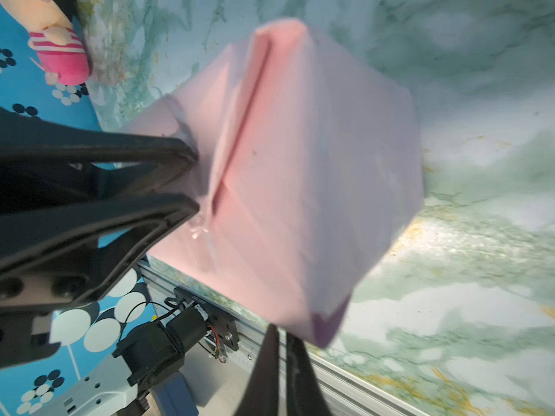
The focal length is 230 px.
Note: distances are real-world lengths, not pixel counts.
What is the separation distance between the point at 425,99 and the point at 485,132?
1.54 inches

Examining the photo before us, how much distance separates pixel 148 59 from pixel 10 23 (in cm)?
39.8

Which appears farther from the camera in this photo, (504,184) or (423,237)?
(423,237)

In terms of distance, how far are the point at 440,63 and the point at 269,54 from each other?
5.26 inches

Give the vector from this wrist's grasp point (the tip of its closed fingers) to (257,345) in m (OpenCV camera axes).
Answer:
(-0.031, 0.159, 0.284)

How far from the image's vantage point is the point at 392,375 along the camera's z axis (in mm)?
233

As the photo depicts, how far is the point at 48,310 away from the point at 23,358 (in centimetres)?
1.8

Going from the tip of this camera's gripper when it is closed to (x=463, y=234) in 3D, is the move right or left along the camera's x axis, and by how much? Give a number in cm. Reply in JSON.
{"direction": "right", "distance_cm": 12.9}

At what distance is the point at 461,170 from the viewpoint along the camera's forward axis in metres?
0.153

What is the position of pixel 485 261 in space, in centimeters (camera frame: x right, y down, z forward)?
(14.1, 3.4, 15.9)

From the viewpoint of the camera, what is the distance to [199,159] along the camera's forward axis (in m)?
0.098

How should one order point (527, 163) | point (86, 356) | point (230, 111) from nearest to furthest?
point (230, 111) < point (527, 163) < point (86, 356)

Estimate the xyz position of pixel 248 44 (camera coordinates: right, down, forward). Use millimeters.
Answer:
(-9, -46, 68)

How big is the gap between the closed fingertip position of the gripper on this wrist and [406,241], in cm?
13.8

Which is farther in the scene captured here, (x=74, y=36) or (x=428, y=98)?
(x=74, y=36)

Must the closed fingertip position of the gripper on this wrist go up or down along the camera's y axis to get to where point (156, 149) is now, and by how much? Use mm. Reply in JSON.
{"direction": "up", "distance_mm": 70}

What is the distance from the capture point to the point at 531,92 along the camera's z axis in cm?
12.5

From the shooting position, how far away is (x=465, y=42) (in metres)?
0.134

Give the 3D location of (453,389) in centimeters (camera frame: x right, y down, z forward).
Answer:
(14.9, 14.4, 20.0)

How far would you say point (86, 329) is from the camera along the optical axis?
0.580m

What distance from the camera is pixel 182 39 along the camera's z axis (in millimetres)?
268

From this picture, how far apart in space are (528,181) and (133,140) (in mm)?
207

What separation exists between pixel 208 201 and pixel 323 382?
306 millimetres

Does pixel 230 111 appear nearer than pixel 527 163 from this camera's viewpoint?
Yes

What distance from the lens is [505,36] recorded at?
0.407 feet

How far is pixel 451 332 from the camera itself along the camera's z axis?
187 millimetres

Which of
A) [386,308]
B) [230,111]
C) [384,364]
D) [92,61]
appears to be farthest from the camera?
[92,61]
